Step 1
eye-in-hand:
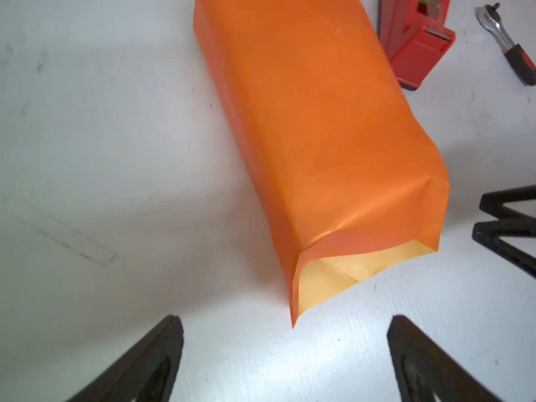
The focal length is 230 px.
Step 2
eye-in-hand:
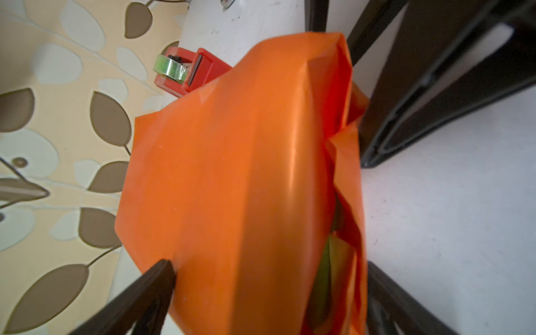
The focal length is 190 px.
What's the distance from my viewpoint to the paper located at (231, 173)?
3.3 in
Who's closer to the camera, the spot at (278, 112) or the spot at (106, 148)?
the spot at (278, 112)
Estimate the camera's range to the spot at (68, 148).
14.6 in
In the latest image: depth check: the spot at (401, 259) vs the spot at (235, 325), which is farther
the spot at (401, 259)
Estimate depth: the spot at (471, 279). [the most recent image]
3.3 in
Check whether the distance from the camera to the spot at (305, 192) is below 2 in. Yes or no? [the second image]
no
